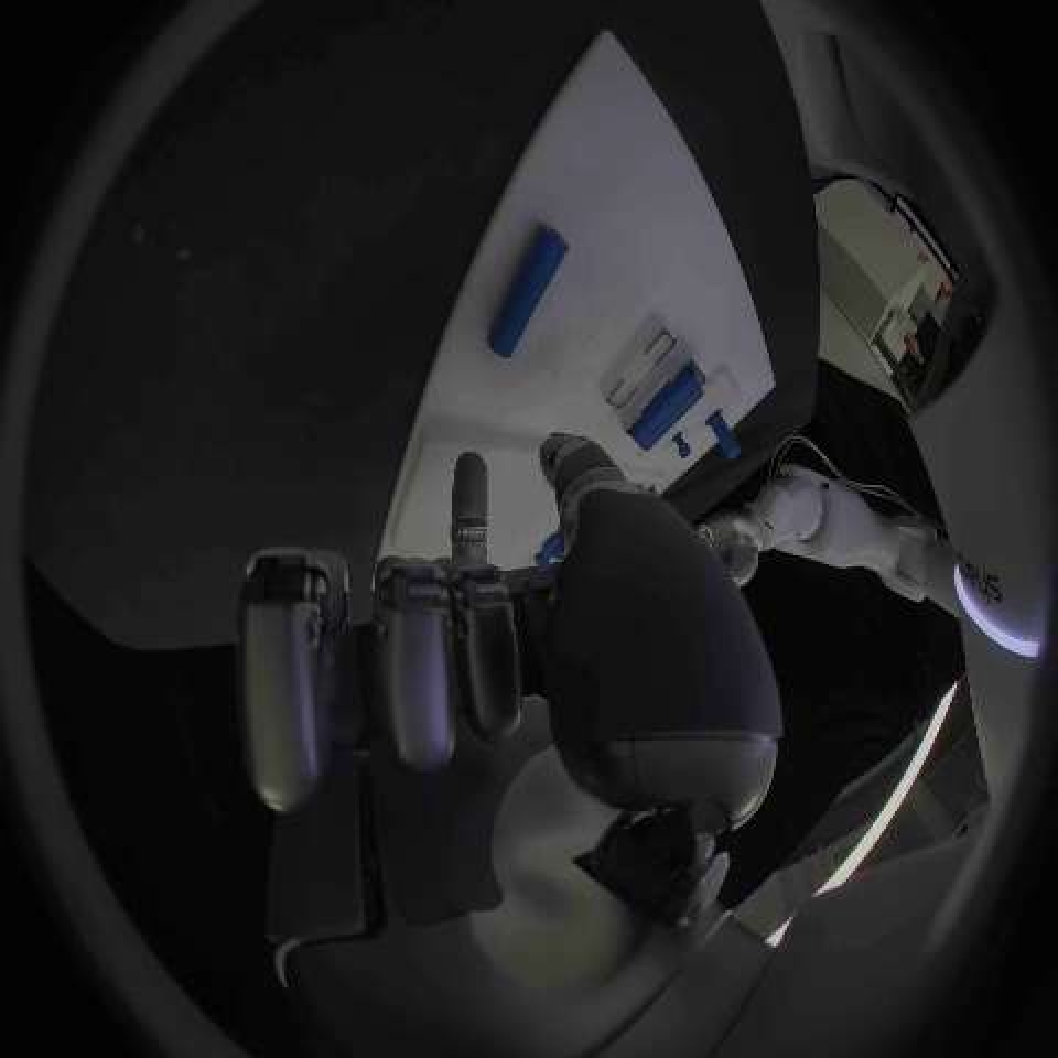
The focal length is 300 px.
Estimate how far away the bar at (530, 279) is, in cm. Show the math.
True size ≈ 5.0 cm
Endpoints: (495, 351), (555, 231)
Size in the image = √((555 - 495)² + (351 - 231)²) = 134 px
Depth = focal length · true size / size in the image = 300 · 5.0 / 134 = 11.2 cm
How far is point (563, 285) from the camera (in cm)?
12.5
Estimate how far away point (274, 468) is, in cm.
13.9
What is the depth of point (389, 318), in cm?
11.1
